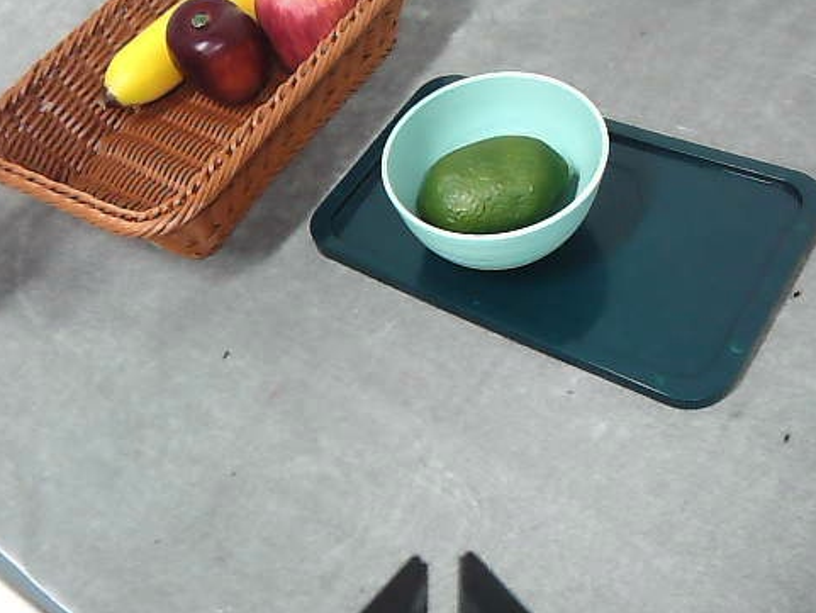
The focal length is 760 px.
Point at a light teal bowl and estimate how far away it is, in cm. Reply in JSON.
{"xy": [579, 129], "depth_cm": 41.0}
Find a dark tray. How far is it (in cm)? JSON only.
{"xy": [698, 247], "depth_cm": 42.0}
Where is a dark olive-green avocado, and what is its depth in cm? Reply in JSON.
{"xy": [494, 182], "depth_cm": 39.9}
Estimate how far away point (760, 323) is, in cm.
38.6
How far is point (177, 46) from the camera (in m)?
0.487
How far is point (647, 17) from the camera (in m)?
0.524
